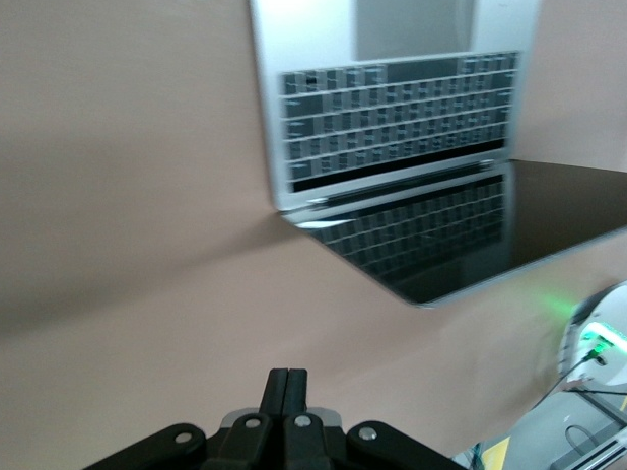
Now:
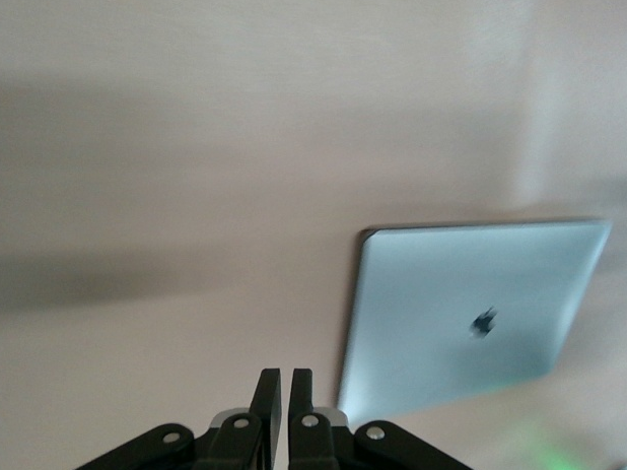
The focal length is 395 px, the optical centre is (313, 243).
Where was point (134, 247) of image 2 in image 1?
out of view
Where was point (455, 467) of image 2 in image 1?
on the gripper
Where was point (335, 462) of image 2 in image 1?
on the gripper
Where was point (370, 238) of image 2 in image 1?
out of view
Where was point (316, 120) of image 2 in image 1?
out of view
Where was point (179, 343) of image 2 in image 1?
[58, 94]
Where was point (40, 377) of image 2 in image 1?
out of view
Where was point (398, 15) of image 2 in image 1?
out of view
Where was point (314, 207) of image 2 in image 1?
out of view
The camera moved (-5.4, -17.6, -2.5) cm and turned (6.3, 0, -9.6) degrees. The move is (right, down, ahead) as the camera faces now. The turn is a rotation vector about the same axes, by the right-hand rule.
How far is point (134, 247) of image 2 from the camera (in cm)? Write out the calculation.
Match in image 1: out of view, so can't triangulate
Depth ≈ 26.2 cm
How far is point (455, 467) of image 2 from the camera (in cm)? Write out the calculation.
Match in image 1: it moves with the camera, so can't triangulate
Depth ≈ 9.5 cm
